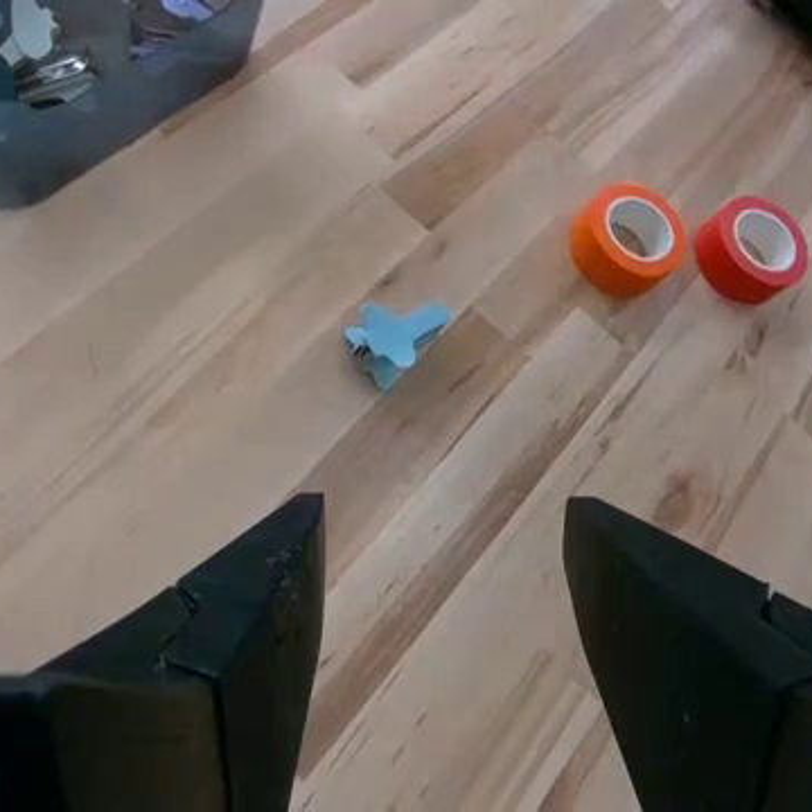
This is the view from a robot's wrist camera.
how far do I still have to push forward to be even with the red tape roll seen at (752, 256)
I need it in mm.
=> Roughly 347 mm
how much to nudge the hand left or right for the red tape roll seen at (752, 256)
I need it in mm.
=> 213 mm right
